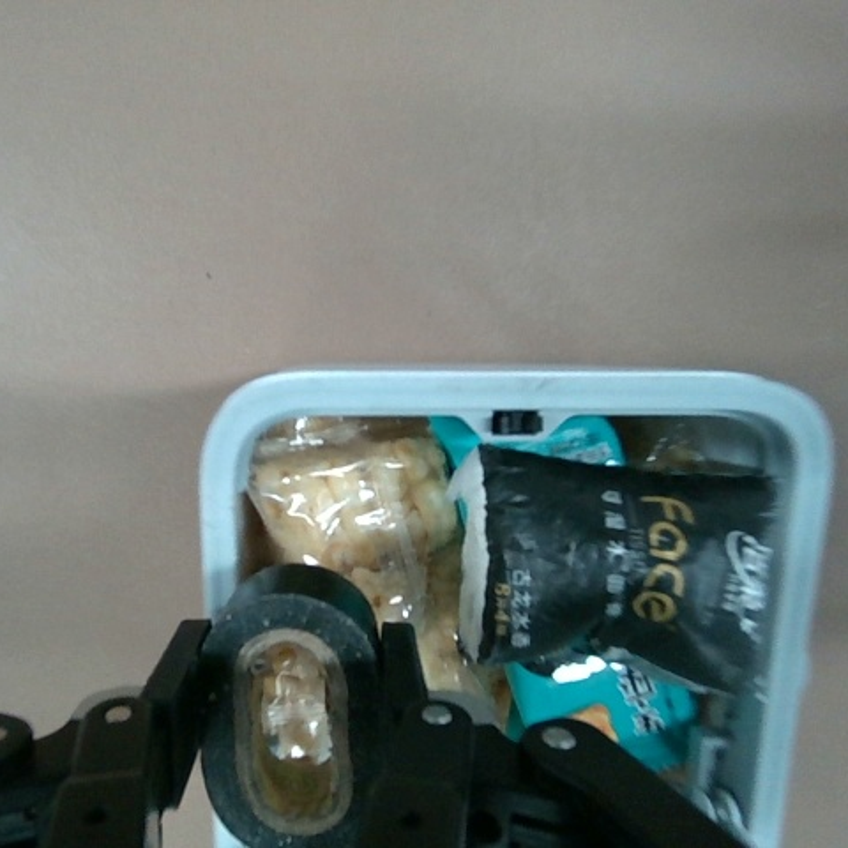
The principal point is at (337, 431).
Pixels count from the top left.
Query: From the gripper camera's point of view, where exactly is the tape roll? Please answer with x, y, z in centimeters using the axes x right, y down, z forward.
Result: (-1.0, 3.7, 14.2)
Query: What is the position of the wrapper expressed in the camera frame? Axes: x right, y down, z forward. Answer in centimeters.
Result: (7.0, 3.2, 16.2)
